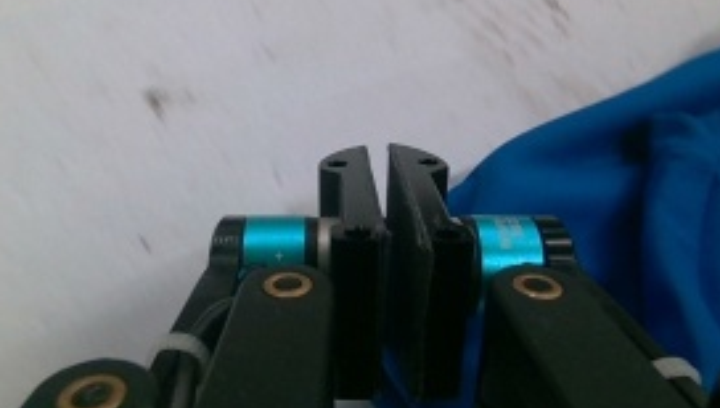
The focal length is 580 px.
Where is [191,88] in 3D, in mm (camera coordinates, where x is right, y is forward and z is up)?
(-47, 157, 32)

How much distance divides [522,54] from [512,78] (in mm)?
18

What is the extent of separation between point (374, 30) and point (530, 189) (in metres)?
0.08

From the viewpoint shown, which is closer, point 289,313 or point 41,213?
point 289,313

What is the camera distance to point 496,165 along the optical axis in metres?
0.17

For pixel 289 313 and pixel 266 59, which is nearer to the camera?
pixel 289 313

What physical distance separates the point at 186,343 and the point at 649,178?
6.08 inches

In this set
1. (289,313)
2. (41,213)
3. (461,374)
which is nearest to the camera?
(289,313)

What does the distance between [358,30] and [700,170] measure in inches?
4.55

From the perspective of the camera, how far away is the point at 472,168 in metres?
0.18

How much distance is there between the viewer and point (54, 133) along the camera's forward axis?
0.13 metres

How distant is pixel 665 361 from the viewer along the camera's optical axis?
0.216ft

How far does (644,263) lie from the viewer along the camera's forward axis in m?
0.16

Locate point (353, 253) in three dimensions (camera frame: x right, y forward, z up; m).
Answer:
(-0.001, 0.083, -0.007)

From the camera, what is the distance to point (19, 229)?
4.68 inches

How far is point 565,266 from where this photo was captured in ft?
0.29

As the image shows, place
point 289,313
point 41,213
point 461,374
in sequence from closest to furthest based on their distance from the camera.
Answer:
1. point 289,313
2. point 461,374
3. point 41,213

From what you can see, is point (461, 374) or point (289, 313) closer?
point (289, 313)

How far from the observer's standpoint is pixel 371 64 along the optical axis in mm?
189

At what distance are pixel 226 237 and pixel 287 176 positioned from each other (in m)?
0.07

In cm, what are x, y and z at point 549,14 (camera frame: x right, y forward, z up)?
(8.0, 24.7, 8.1)

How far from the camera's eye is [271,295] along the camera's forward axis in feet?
0.23
